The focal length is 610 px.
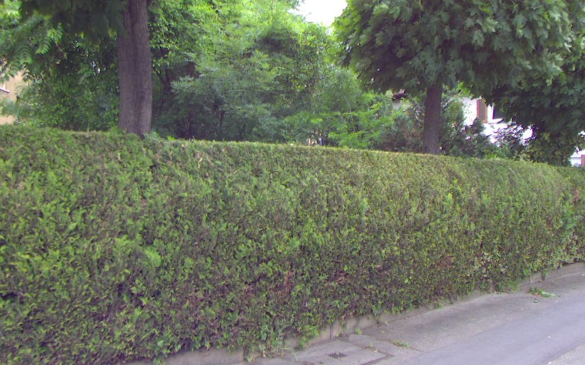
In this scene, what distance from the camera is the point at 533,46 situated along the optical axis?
6.77 meters

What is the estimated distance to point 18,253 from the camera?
3.04 m

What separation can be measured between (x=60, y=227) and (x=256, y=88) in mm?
7933

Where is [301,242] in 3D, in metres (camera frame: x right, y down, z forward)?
(0.06, 0.45, 4.79)

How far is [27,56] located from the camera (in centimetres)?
1033

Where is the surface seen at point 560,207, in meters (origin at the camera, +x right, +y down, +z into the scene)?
(3.74, 0.34, 9.23)

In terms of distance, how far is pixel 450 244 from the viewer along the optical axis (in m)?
6.68

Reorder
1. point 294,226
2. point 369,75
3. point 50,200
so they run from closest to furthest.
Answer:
point 50,200
point 294,226
point 369,75

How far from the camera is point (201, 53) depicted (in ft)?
37.0

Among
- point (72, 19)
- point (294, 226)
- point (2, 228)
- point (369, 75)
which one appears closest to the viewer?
point (2, 228)

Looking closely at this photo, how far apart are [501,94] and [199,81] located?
5259 mm

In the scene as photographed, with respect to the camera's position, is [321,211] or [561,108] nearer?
[321,211]

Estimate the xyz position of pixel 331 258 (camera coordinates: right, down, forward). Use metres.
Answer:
(0.31, 0.62, 5.20)

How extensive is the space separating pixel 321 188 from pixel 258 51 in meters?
6.08

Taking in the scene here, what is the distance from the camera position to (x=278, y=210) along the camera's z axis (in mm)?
4585

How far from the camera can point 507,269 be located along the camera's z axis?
319 inches

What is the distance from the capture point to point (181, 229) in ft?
12.8

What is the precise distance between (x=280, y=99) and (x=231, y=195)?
9994 mm

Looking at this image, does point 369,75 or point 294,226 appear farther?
point 369,75

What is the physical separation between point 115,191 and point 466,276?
4810 millimetres

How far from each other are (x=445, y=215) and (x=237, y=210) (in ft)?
9.69

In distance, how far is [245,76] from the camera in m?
12.2

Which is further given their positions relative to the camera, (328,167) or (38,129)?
(328,167)
